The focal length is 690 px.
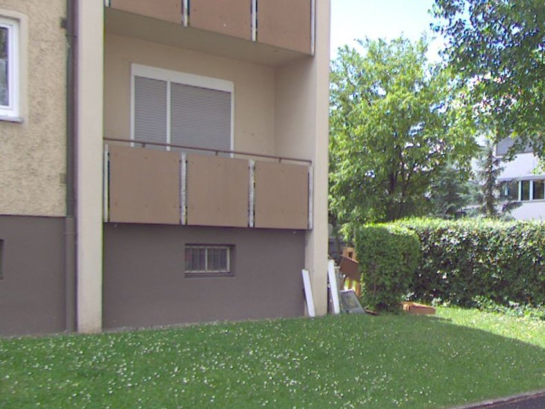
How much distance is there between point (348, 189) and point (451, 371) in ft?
91.3

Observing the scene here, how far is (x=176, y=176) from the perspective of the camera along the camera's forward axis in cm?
997

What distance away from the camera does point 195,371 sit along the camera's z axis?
263 inches

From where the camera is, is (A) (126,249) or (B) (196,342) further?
(A) (126,249)

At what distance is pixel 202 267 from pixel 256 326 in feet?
7.02

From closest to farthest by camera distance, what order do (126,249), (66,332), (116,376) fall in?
(116,376) → (66,332) → (126,249)

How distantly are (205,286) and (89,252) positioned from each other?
187cm

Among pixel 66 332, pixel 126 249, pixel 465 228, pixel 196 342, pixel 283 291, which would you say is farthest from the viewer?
pixel 465 228

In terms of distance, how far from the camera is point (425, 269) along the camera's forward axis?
15.1 metres

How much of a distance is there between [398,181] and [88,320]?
90.8 feet

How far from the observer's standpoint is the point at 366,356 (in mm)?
7625

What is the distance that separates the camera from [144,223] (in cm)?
989

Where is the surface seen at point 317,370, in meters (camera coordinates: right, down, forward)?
(0.46, 1.64, 6.92)

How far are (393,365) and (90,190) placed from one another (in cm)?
455

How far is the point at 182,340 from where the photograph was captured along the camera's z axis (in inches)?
311

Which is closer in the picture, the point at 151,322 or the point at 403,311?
the point at 151,322

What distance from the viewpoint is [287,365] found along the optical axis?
7.06m

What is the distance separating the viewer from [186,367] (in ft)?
22.1

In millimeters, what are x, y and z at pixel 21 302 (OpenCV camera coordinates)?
(-3162, 1212, 8948)

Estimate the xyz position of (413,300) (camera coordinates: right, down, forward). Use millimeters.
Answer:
(3170, 2068, 15071)

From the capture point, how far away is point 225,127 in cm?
1183

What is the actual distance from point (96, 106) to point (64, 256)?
193cm

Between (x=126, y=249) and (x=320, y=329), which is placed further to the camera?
(x=126, y=249)
